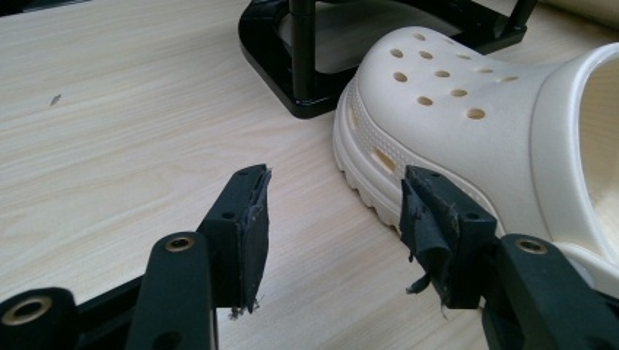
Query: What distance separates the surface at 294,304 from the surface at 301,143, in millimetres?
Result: 115
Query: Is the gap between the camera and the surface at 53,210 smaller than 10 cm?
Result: no
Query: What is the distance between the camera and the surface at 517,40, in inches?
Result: 12.7
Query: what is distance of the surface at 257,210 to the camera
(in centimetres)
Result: 8.2
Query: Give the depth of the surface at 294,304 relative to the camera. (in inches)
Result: 6.3
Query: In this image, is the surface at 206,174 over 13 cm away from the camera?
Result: yes
